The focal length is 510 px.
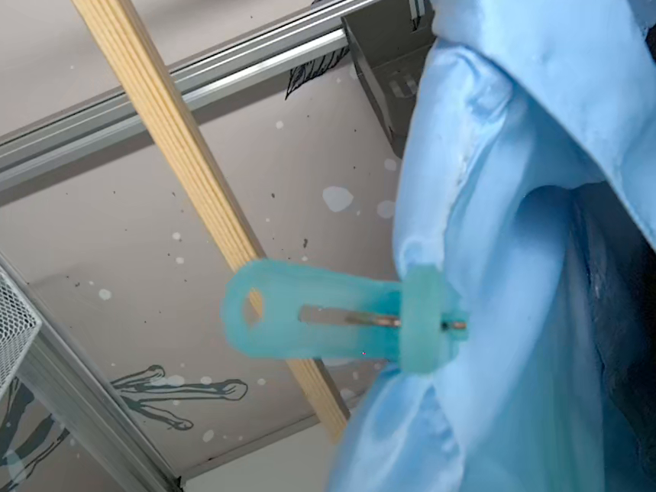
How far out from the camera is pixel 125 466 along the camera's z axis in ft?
2.12

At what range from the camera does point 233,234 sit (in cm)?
20.6

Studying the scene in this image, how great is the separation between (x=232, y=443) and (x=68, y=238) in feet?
1.08

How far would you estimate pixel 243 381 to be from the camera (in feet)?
2.18

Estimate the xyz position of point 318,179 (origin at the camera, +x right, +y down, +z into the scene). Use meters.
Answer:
(-0.008, -0.069, 0.561)

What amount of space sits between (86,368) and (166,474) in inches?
7.10

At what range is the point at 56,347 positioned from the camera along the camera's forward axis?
0.58 metres

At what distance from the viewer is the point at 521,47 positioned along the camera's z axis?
4.52 inches

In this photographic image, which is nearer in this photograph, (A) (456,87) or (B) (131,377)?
(A) (456,87)

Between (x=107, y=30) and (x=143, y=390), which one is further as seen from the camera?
(x=143, y=390)

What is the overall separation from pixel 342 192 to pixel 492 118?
456mm

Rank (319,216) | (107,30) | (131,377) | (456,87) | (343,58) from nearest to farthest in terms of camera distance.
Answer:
(456,87) < (107,30) < (343,58) < (319,216) < (131,377)

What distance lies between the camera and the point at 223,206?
202 millimetres

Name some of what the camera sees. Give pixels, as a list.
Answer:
- teal clothespin (320, 321)

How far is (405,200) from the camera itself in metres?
0.10

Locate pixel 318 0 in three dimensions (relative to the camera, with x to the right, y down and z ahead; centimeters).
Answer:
(-0.7, -21.6, 47.9)

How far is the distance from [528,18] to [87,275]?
54.9 centimetres

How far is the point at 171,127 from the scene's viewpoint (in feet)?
0.61
